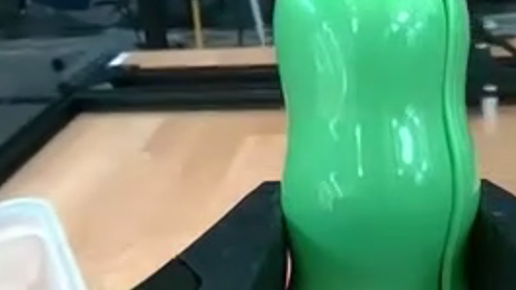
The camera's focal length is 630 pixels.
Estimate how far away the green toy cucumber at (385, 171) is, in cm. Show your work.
True size ≈ 2.6 cm
Opposite edges: (284, 173), (475, 170)
Size in the image = √((475 − 284)² + (173 − 170)²) = 191 px
Depth = focal length × true size / size in the image = 630 × 2.6 / 191 = 8.6 cm
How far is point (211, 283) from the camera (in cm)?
6.9
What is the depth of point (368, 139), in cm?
8.2
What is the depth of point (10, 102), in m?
2.93
